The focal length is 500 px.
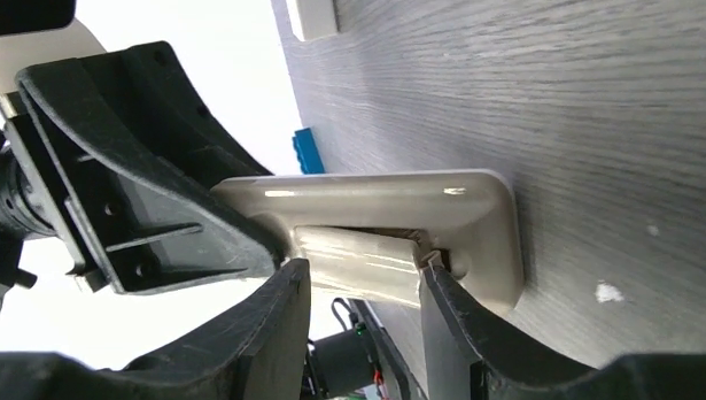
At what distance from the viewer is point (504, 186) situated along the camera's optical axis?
0.495 ft

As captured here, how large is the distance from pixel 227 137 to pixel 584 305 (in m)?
0.169

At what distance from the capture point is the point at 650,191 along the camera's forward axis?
9.8 cm

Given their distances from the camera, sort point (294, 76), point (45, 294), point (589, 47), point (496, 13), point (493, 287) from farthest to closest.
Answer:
point (45, 294), point (294, 76), point (493, 287), point (496, 13), point (589, 47)

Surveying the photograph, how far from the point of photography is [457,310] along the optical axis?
10.1 cm

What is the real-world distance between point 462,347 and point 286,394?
44mm

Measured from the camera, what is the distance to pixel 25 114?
0.205 m

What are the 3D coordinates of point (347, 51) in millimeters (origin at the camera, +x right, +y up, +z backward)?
(-3, 95, -322)

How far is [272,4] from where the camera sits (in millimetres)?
661

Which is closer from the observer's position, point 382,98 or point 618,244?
point 618,244

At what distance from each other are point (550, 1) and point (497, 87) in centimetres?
3.6

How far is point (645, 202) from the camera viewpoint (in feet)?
0.327

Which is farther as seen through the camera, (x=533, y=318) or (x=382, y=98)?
(x=382, y=98)

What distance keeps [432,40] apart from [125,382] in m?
0.168

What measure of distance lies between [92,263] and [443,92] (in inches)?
6.63

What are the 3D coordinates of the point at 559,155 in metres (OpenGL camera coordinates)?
(0.053, 0.011, -0.125)

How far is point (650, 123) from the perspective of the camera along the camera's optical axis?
0.093m

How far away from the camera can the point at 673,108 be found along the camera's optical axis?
0.087 meters

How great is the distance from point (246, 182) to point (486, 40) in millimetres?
104

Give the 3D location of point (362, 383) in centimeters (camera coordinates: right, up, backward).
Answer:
(1.0, -18.8, -50.3)

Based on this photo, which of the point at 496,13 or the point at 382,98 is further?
the point at 382,98

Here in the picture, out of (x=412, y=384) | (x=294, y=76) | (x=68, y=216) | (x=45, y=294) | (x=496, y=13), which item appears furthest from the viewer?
(x=45, y=294)

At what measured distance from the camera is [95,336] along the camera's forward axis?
2.499ft
